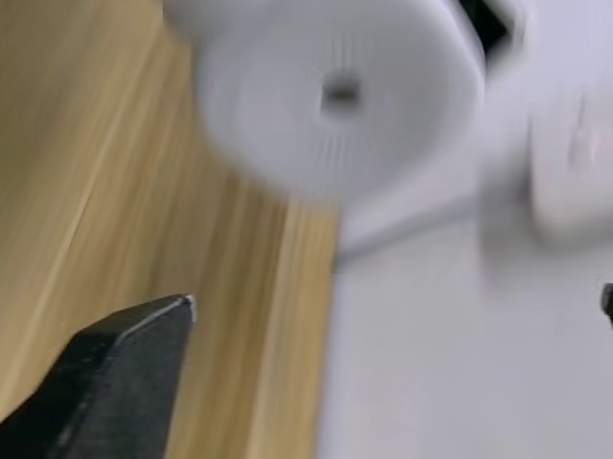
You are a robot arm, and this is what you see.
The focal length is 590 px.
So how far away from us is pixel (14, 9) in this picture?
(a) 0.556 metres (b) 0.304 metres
(b) 0.304 metres
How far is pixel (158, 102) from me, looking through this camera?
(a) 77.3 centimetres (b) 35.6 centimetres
(b) 35.6 centimetres
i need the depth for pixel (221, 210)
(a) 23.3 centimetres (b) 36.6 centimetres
(b) 36.6 centimetres
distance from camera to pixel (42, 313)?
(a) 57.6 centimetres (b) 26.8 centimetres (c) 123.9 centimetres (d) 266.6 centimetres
(b) 26.8 centimetres
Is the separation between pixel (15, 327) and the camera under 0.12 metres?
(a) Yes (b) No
(b) No
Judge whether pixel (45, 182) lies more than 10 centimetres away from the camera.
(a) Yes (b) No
(a) Yes
